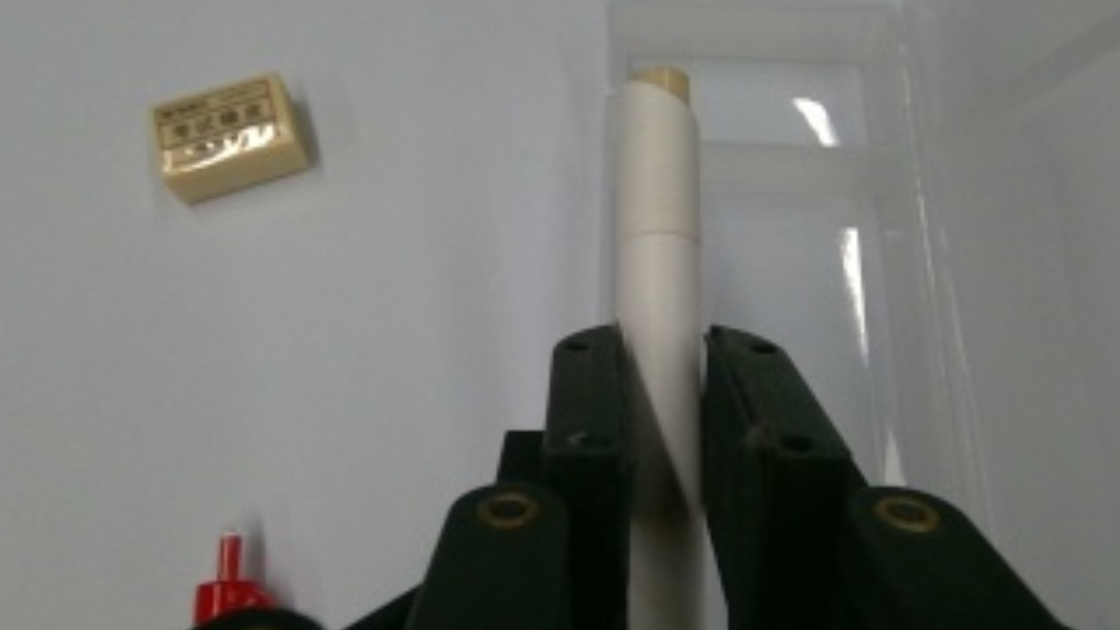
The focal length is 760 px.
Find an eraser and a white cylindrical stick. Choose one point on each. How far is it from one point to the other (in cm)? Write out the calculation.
Eraser: pixel (229, 148), depth ≈ 17.9 cm
White cylindrical stick: pixel (656, 211), depth ≈ 9.4 cm
Offset across the image ≈ 9.7 cm
Depth offset = 17.9 - 9.4 = 8.5 cm
Distance = sqrt(offset across the image^2 + depth offset^2) = sqrt(9.7^2 + 8.5^2) = 12.9 cm
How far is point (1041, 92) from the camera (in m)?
0.158
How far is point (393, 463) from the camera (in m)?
0.167
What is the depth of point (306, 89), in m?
0.200
